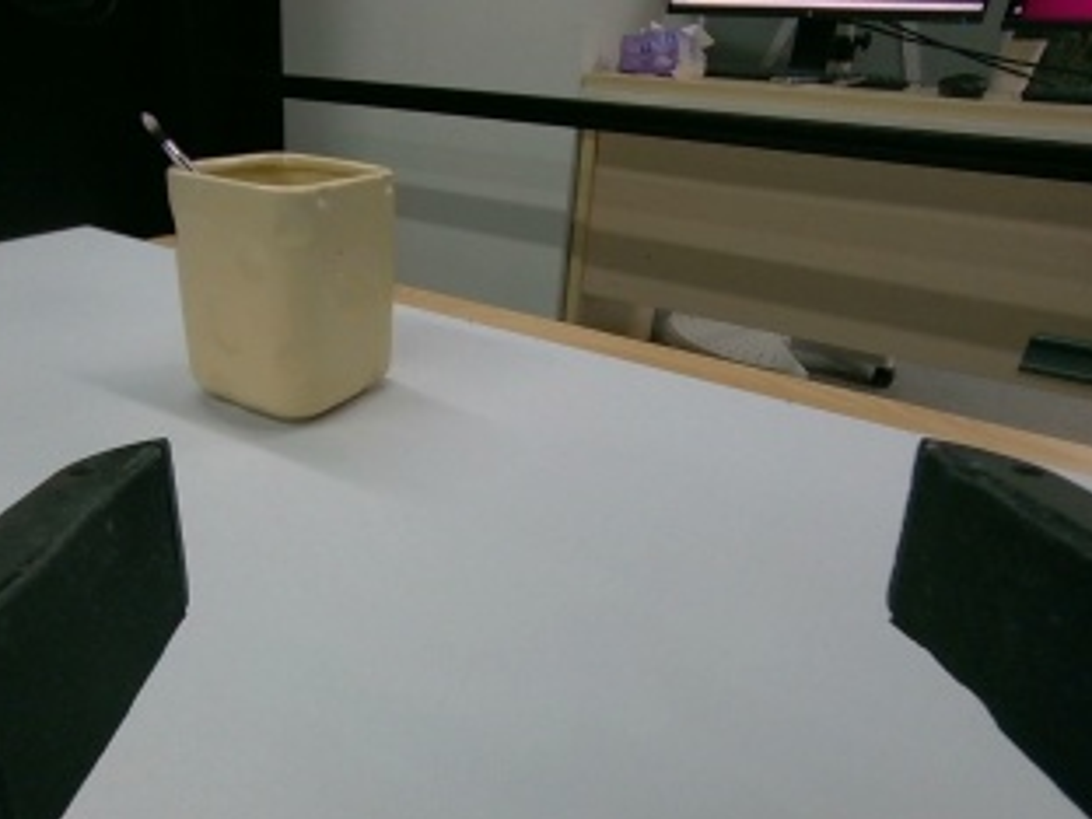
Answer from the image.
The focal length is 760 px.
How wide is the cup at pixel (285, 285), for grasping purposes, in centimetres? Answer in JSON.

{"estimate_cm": 9.4}

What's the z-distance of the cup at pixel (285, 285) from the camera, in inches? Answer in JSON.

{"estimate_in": 12.5}

